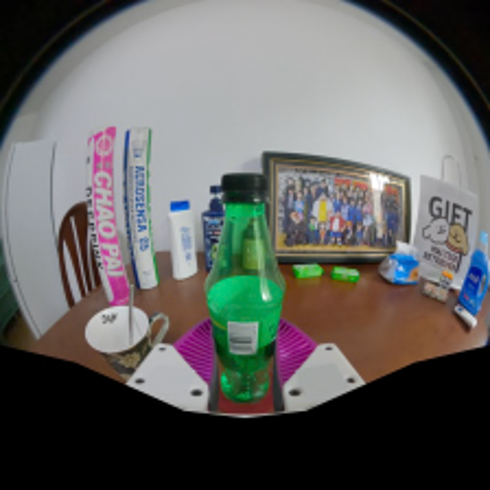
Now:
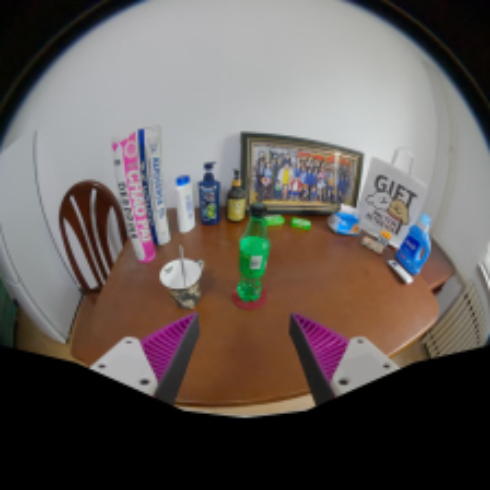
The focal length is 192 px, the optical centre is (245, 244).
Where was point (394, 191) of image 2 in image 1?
[451, 214]
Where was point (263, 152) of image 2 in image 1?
[292, 178]
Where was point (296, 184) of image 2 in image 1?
[337, 222]
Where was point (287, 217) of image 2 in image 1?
[327, 267]
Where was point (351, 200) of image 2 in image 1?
[402, 239]
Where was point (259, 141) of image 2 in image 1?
[285, 163]
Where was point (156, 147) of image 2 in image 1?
[142, 153]
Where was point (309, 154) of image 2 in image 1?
[350, 181]
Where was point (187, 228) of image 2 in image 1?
[183, 274]
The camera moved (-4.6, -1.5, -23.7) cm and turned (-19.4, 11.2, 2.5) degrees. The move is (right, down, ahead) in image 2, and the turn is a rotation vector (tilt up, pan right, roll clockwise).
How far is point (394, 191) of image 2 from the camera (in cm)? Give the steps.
Match in image 1: (451, 214)
Lens distortion: too large to triangulate
Depth ≈ 61.7 cm
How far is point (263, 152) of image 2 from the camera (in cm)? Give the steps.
Match in image 1: (292, 178)
Lens distortion: too large to triangulate
Depth ≈ 72.8 cm
